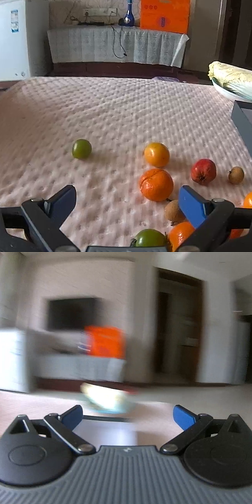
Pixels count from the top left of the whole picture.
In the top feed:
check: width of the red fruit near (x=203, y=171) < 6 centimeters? yep
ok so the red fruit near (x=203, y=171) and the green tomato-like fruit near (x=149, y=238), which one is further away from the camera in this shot red fruit
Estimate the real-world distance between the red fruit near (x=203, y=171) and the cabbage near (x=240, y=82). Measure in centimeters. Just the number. 38.4
